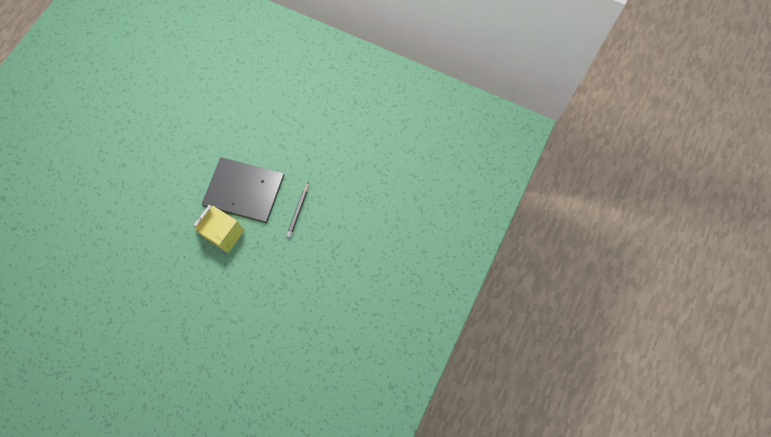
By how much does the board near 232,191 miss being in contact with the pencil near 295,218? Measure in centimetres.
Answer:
4.7 cm
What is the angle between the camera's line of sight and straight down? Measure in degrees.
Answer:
18 deg
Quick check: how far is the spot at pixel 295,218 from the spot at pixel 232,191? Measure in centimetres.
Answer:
14.6 cm
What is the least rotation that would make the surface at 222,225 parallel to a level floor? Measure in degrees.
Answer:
0 deg
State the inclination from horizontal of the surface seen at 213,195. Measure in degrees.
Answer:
0 deg
